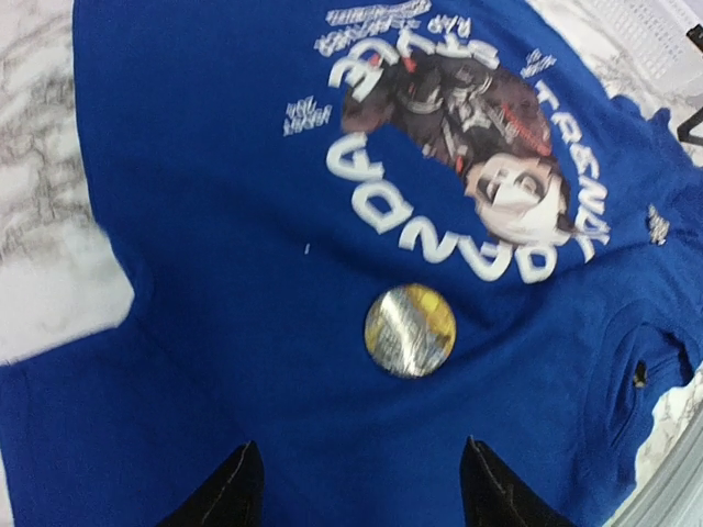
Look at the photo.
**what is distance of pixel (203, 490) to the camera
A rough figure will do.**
7 cm

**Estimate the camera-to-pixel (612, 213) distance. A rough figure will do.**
24 cm

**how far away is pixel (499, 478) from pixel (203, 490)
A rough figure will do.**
6 cm

